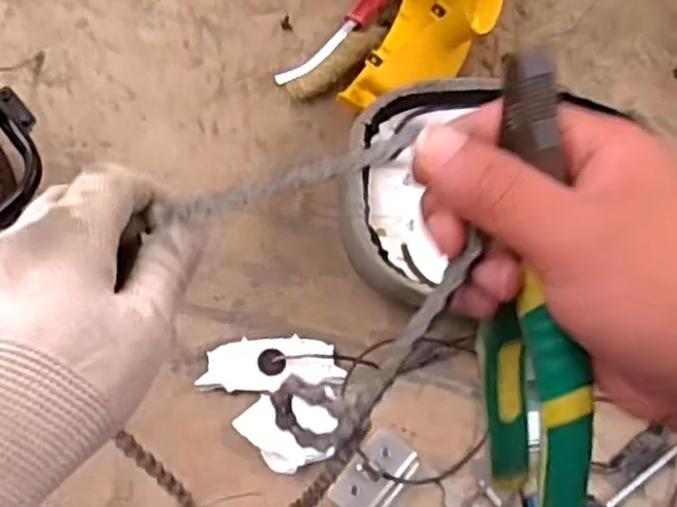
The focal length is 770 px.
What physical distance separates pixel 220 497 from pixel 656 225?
0.651 meters

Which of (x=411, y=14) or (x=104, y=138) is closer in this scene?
(x=104, y=138)

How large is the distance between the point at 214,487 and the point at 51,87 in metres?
0.539

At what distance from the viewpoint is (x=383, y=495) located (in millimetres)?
790

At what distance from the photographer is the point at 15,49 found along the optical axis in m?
0.994

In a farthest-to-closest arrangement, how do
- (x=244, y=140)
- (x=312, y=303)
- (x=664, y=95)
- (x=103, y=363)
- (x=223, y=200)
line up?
(x=664, y=95) → (x=244, y=140) → (x=312, y=303) → (x=223, y=200) → (x=103, y=363)

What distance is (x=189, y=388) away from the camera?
0.818 meters

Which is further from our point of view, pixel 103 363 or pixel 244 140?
pixel 244 140

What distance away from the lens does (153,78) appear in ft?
3.240

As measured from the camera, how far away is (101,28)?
1021 millimetres

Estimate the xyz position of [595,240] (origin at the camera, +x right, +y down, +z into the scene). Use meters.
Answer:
(0.078, -0.004, 0.238)

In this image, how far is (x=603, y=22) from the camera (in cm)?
113.5

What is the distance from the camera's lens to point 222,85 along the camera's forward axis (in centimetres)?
99.0

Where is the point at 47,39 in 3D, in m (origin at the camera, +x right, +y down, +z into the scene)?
(-0.384, -0.283, 1.005)

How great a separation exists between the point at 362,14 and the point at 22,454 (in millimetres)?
921

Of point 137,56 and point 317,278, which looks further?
point 137,56

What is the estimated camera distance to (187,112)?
0.973m

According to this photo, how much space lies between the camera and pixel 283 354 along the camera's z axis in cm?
83.0

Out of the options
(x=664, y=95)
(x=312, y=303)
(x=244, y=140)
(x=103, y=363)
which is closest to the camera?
(x=103, y=363)

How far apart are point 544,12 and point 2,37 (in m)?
0.751

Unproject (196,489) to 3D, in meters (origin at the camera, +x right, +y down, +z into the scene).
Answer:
(-0.148, 0.245, 0.798)

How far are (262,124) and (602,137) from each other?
29.83 inches

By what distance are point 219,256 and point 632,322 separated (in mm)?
694
